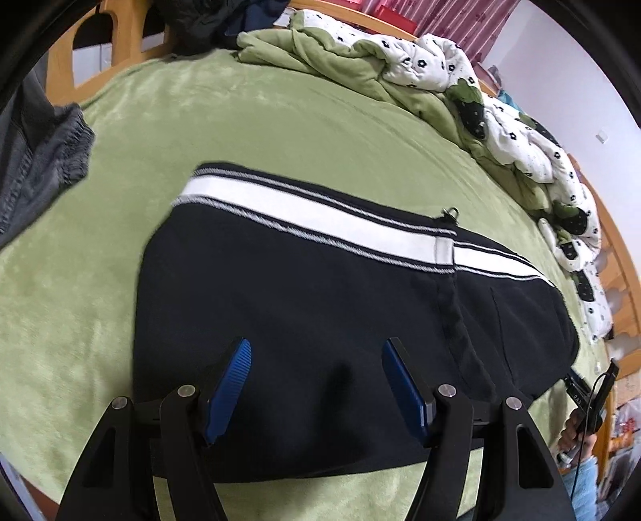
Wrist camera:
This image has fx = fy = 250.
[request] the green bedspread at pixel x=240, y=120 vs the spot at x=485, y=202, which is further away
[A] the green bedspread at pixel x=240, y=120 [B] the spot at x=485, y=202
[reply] [B] the spot at x=485, y=202
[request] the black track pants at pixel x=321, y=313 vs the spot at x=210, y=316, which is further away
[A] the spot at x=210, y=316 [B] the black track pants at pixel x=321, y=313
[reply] [B] the black track pants at pixel x=321, y=313
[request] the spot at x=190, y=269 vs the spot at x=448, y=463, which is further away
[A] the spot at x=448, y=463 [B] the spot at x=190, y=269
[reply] [B] the spot at x=190, y=269
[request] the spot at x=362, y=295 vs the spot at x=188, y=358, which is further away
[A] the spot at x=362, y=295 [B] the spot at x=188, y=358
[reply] [A] the spot at x=362, y=295
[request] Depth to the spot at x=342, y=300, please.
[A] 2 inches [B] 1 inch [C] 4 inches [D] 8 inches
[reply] [D] 8 inches
